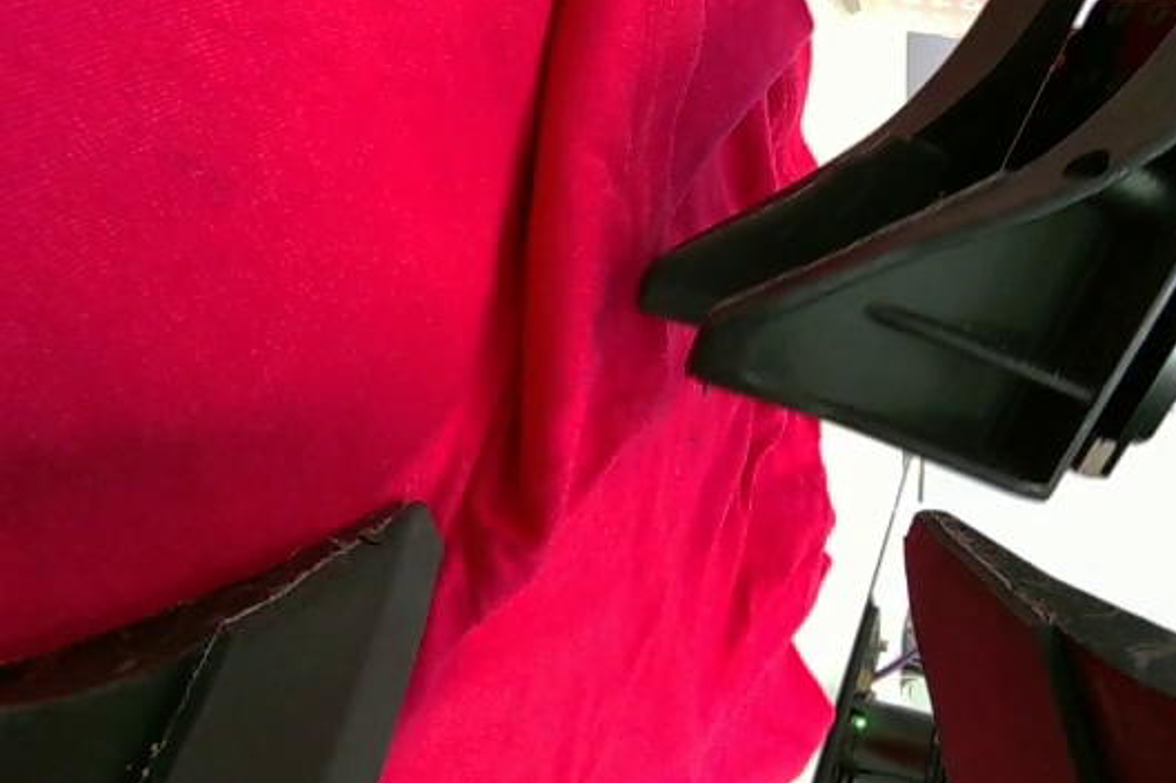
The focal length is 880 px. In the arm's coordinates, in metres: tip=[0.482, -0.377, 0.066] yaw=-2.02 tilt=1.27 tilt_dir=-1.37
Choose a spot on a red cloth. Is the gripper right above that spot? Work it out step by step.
Red cloth: at (352, 152)
Spot straight below the gripper: (459, 496)
Offset right in the image ~ -0.021 m
Offset up in the image ~ 0.061 m
Image right, in the arm's axes = (cos(yaw), sin(yaw)) = (cos(-2.02), sin(-2.02)) = (-0.434, -0.901)
Image up, in the arm's axes = (-sin(yaw), cos(yaw)) = (0.901, -0.434)
Move = offset right * image right + offset up * image up = -0.021 * (-0.434, -0.901) + 0.061 * (0.901, -0.434) = (0.064, -0.008) m
Goal = tip + move = (0.482, -0.377) + (0.064, -0.008) = (0.546, -0.385) m
Distance to move = sqrt(0.064**2 + (-0.008)**2) = 0.064 m
Lined up (within 0.02 m)? 0.064 >= 0.02, so no
